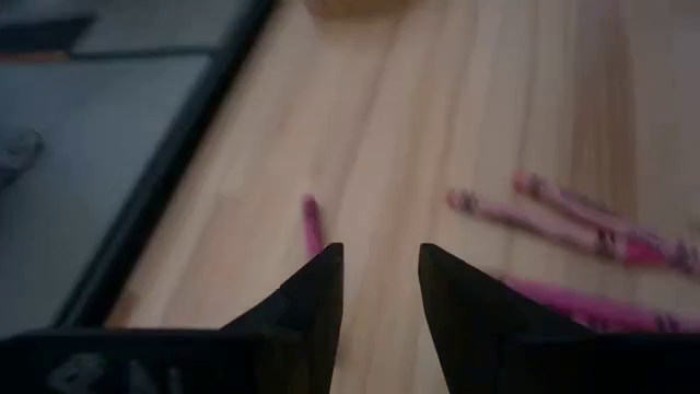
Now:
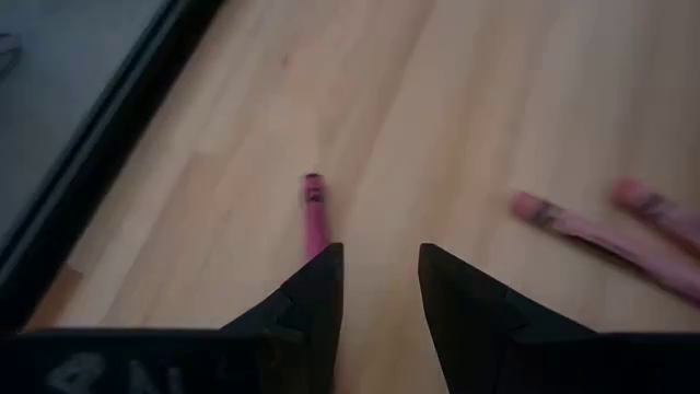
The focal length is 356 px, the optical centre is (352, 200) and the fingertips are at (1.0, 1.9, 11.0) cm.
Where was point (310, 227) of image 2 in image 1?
[309, 234]
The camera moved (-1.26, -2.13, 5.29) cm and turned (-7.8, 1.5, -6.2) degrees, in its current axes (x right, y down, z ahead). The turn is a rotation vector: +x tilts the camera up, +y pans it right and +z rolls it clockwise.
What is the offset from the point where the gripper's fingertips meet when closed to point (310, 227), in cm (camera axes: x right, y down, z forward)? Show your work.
Match in image 1: (309, 234)
Lens distortion: small
Corrected for the turn = (309, 234) rotated by (7.8, -1.5, 6.2) degrees = (299, 180)
Disparity in y = 180 - 227 = -47 px
Pixels from centre = 180 - 200 = -20 px
Depth = (focal length × move down - pixels from centre × move ahead) / disparity = (356 × (-2.13) - (-20) × 5.29) / (-47) = (-758.28 - (-105.8)) / (-47) = -652.48 / (-47) = 13.9 cm
Right of the camera = (x - centre x) × depth / focal length = (310 - 352) × 13.9 / 356 = -1.6 cm
Down from the camera = (y - centre y) × depth / focal length = (227 - 200) × 13.9 / 356 = 1.1 cm
From the fingertips = (right, down, depth) - fingertips = (-1.6, 1.1, 13.9) - (1.0, 1.9, 11.0) = (-2.6, -0.8, 2.9) cm
Between the fingers? no
